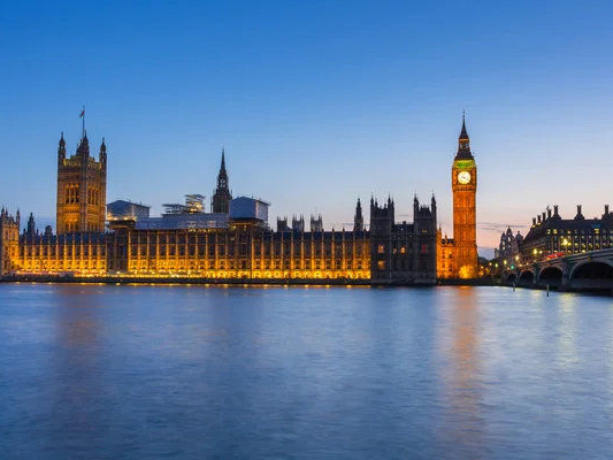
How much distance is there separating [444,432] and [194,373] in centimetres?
1156

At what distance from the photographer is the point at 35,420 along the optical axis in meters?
18.0

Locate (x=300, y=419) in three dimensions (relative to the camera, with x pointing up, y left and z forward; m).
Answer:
(-4.91, 0.15, 18.33)

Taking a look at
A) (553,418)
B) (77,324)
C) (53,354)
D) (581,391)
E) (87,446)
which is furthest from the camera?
(77,324)

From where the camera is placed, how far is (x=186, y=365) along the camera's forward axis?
2782cm

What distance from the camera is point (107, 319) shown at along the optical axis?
50117mm

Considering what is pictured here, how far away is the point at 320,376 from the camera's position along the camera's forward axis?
2517 centimetres

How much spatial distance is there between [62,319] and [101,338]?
48.4 feet

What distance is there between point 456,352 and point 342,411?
14.5 metres

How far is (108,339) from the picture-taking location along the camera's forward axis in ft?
119

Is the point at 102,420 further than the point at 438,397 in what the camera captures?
No

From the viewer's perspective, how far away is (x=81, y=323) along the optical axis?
46.3m

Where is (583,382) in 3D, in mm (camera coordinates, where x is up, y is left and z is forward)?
(-5190, -9434, 24243)

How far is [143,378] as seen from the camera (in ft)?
80.3

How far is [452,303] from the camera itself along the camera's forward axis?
77.1 metres

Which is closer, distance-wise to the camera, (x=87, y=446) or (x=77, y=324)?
(x=87, y=446)

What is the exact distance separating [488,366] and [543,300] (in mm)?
55150

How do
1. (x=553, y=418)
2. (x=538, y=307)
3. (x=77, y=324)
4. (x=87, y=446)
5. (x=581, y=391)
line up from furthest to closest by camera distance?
(x=538, y=307), (x=77, y=324), (x=581, y=391), (x=553, y=418), (x=87, y=446)

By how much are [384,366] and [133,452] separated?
14.6 metres

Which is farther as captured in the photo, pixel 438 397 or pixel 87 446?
pixel 438 397

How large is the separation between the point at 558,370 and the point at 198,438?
52.2ft

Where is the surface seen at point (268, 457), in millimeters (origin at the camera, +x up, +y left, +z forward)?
(-4777, 799, 14847)

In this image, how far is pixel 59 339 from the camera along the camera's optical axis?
120 feet
